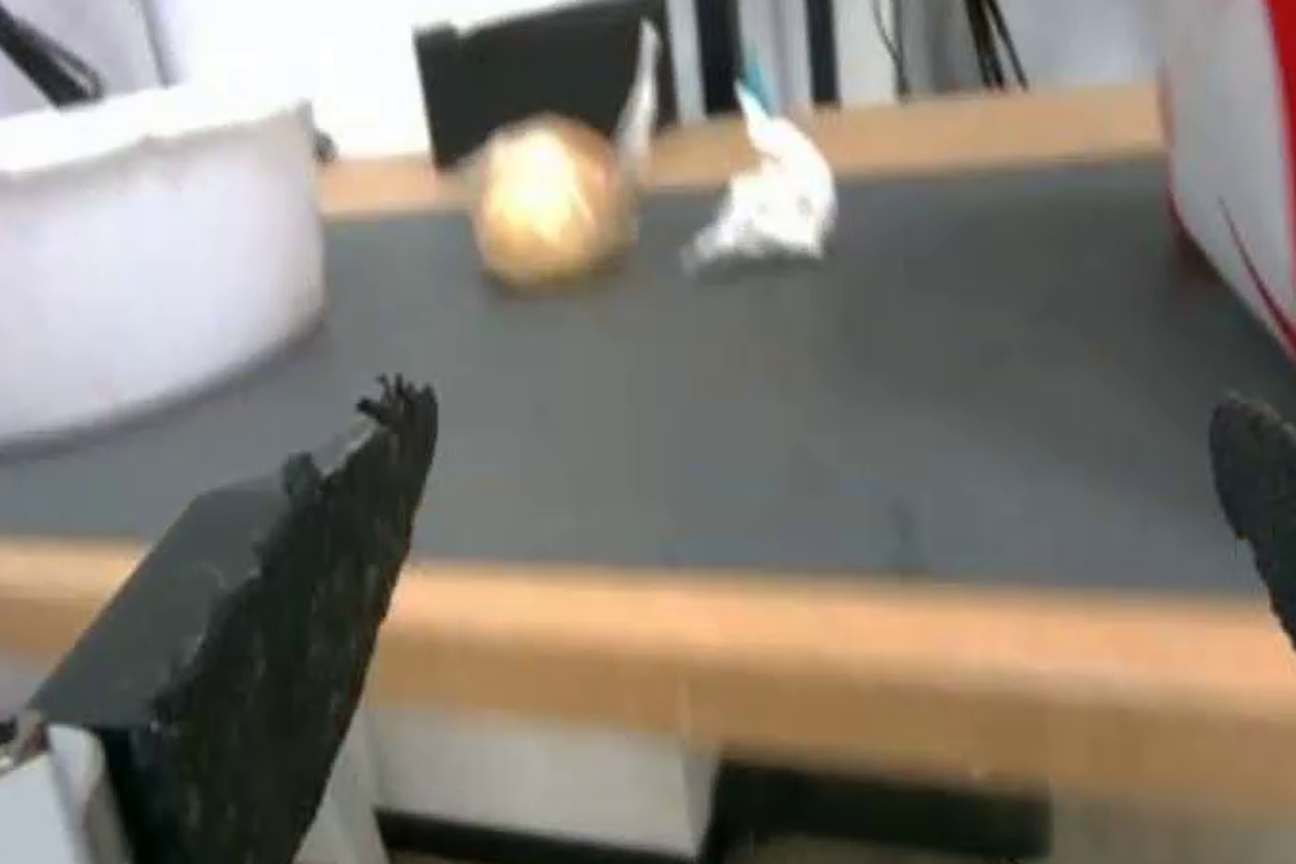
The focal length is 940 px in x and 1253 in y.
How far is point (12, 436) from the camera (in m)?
0.430
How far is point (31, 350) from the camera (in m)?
0.409
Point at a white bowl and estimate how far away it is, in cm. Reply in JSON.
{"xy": [43, 272], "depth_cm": 39.5}
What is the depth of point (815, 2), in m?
1.585
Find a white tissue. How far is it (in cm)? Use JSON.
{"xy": [782, 201], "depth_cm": 48.3}
